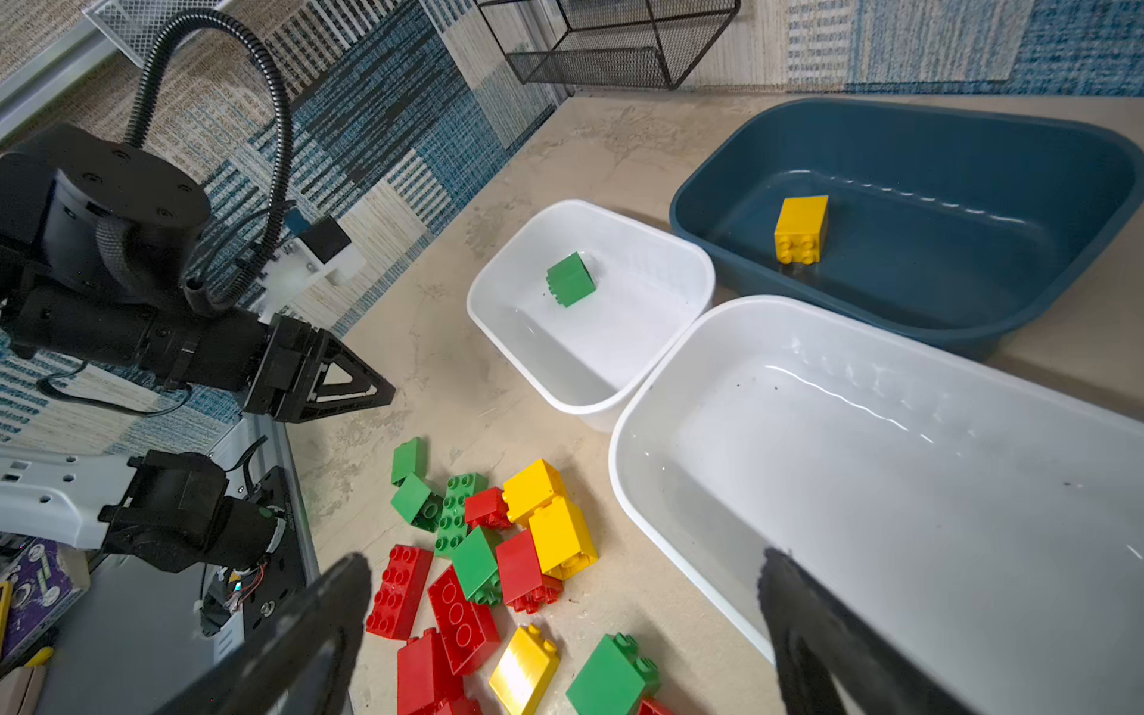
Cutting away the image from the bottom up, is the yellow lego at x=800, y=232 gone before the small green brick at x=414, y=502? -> No
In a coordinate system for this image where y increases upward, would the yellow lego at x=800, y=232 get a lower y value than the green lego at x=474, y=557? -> No
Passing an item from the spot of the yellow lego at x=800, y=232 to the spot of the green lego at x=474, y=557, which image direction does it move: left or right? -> Left
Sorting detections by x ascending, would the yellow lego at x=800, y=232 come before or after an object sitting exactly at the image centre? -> After
